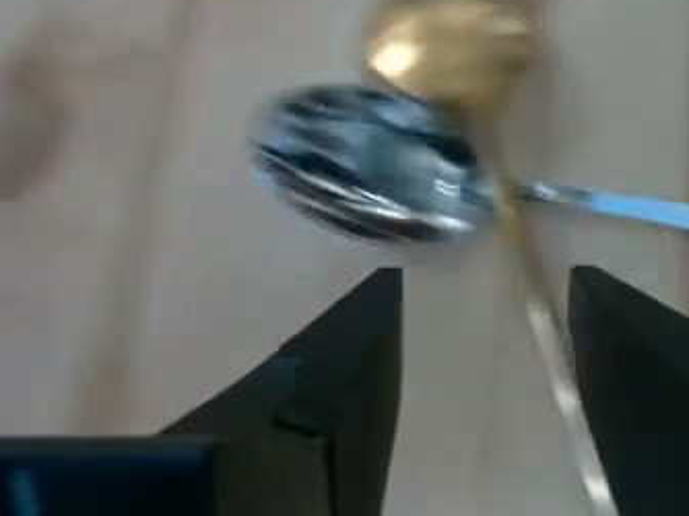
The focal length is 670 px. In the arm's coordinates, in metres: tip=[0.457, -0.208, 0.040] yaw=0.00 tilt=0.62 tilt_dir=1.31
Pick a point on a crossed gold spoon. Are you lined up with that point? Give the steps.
Crossed gold spoon: at (448, 42)
Spot straight below the gripper: (444, 314)
Gap right in the picture ≈ 0.001 m
Gap up in the picture ≈ 0.063 m
Picture right, in the arm's axes = (cos(yaw), sin(yaw)) = (cos(0.00), sin(0.00)) = (1.000, 0.000)
Picture up, in the arm's axes = (-sin(yaw), cos(yaw)) = (0.000, 1.000)
Move = gap right × picture right + gap up × picture up = 0.001 × (1.000, 0.000) + 0.063 × (0.000, 1.000) = (0.001, 0.063) m
Goal = tip + move = (0.457, -0.208) + (0.001, 0.063) = (0.458, -0.145) m
Length of the move = √(0.001² + 0.063²) = 0.063 m
Lined up (within 0.02 m)? 0.063 ≥ 0.02, so no
